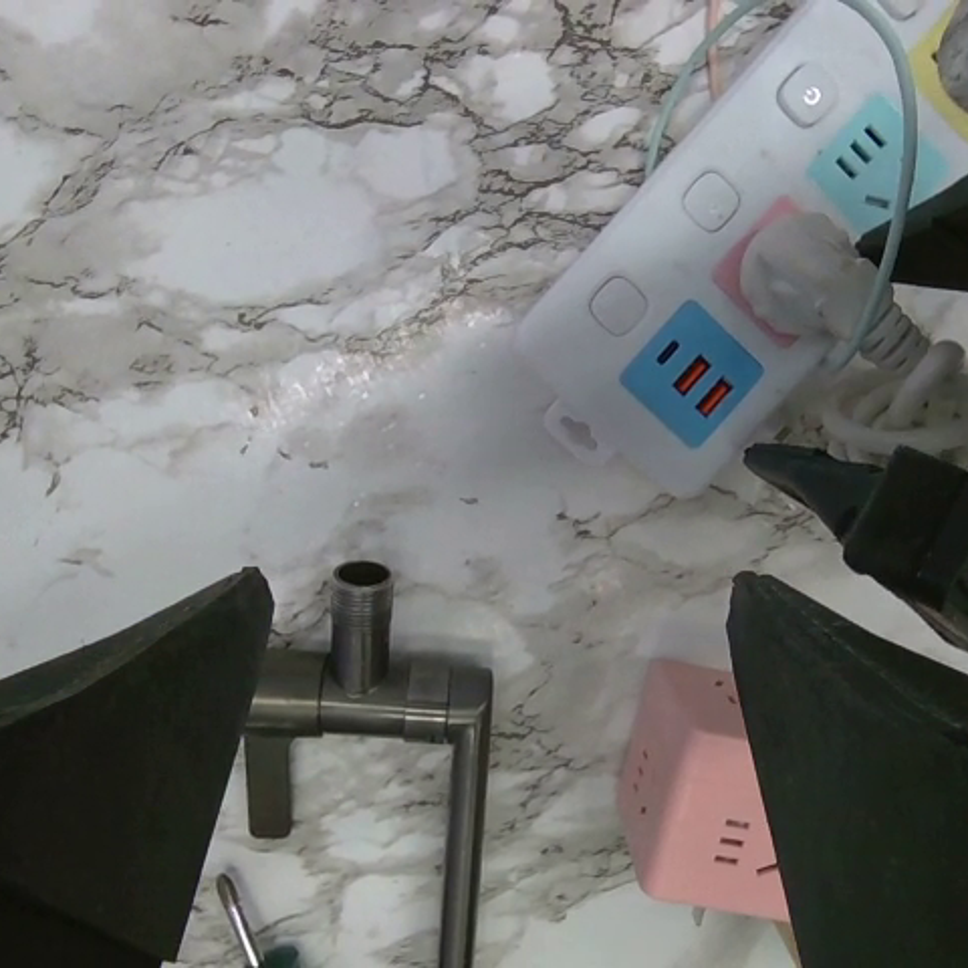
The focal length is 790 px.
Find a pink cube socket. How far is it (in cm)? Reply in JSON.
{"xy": [694, 817], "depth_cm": 24.3}
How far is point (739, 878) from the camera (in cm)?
24.7
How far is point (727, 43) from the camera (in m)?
0.262
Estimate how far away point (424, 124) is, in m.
0.260
